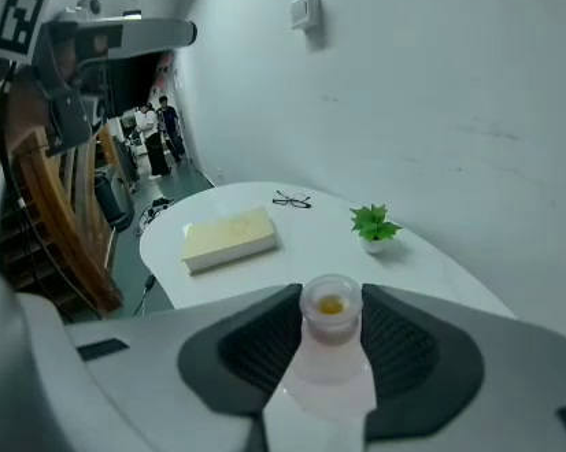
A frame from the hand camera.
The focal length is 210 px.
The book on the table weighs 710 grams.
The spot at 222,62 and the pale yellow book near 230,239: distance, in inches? 48.2 inches
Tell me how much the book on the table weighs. The book weighs 710 grams.
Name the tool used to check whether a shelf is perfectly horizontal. A spirit level
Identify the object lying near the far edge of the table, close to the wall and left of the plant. A pair of glasses
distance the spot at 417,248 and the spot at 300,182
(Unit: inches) 21.7 inches
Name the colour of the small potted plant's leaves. Green
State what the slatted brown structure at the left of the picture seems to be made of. Wood
